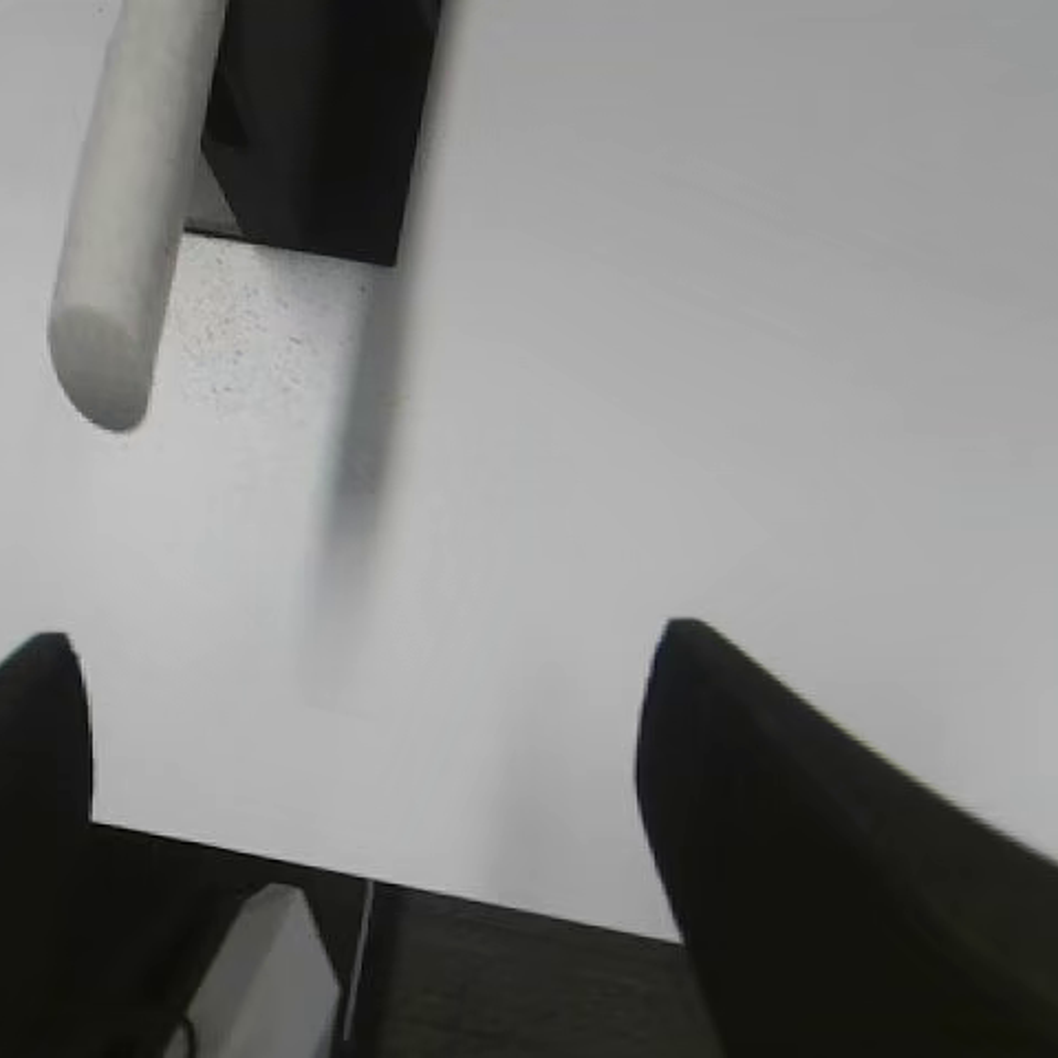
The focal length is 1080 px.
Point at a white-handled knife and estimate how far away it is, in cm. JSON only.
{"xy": [135, 221], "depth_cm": 19.7}
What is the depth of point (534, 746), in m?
0.325
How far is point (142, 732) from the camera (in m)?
0.332
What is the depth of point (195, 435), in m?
0.341
